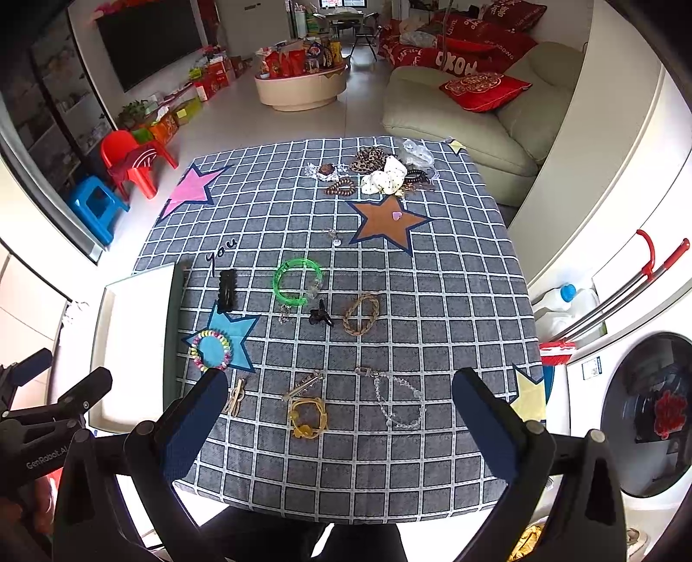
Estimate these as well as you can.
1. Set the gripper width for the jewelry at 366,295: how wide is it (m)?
0.041 m
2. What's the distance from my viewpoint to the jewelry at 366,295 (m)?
0.384 m
